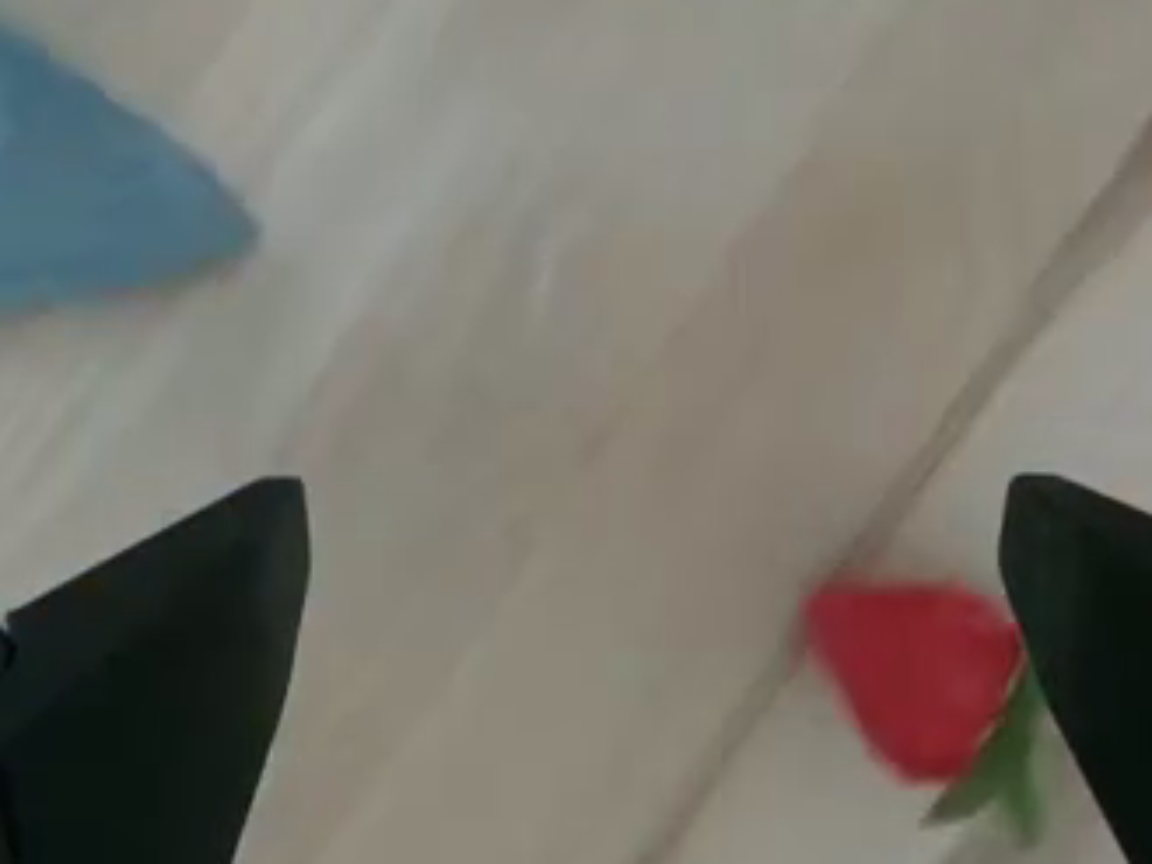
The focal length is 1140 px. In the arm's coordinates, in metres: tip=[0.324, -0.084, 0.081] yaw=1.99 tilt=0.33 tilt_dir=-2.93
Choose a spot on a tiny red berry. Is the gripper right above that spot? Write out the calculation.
Tiny red berry: pixel (919, 673)
Where the gripper would land: (586, 432)
Error right in the picture ≈ 0.050 m
Error up in the picture ≈ -0.035 m
Picture right, in the arm's axes = (cos(yaw), sin(yaw)) = (cos(1.99), sin(1.99)) = (-0.407, 0.913)
Picture up, in the arm's axes = (-sin(yaw), cos(yaw)) = (-0.913, -0.407)
Move = error right × picture right + error up × picture up = 0.050 × (-0.407, 0.913) + (-0.035) × (-0.913, -0.407) = (0.012, 0.060) m
Target = tip + move = (0.324, -0.084) + (0.012, 0.060) = (0.336, -0.024) m
Distance to move = √(0.012² + 0.060²) = 0.061 m
Lined up (within 0.02 m)? 0.061 ≥ 0.02, so no
